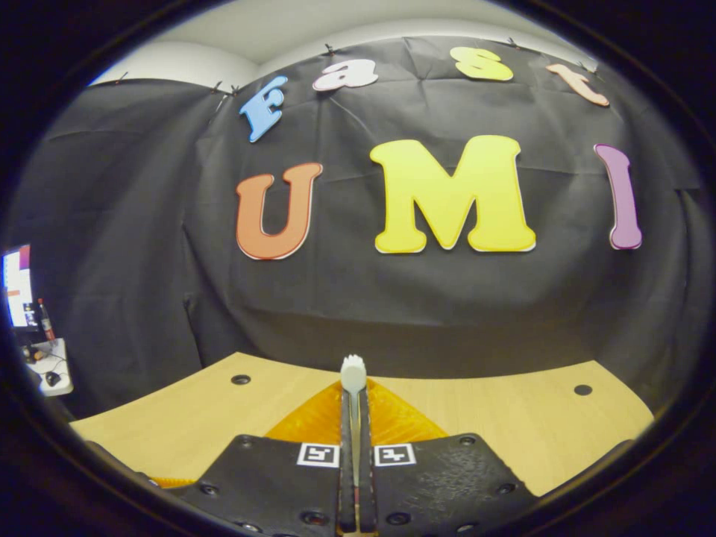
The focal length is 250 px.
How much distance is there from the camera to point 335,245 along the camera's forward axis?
0.576m

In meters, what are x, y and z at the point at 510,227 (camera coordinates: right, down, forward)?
(0.329, -0.104, 0.435)

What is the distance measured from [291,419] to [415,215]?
0.504 meters

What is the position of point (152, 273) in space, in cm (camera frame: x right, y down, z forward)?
(-68.8, 1.2, 58.1)

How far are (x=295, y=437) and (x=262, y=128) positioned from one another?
991 millimetres

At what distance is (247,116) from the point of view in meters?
0.733

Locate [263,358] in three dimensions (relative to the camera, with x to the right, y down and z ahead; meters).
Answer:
(-0.291, 0.313, 0.650)

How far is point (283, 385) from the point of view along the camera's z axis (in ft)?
1.672

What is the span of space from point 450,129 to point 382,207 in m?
0.307

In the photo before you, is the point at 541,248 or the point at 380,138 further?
the point at 380,138

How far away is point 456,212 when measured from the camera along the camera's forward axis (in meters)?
0.482

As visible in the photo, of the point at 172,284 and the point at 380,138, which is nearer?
the point at 380,138

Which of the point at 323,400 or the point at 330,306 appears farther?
the point at 330,306

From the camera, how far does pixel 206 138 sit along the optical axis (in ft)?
2.387

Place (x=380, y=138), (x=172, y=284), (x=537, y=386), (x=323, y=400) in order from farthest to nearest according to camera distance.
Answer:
(x=172, y=284), (x=380, y=138), (x=537, y=386), (x=323, y=400)

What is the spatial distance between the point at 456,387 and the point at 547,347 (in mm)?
255

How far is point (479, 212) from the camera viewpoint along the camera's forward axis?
1.517 ft

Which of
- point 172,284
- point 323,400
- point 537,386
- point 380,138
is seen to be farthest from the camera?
point 172,284

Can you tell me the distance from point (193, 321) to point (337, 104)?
97.4 cm

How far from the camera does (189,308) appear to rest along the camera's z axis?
686mm

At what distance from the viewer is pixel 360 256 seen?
1.812 ft

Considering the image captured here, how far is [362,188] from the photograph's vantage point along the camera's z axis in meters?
0.564

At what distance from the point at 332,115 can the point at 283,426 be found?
0.821 m
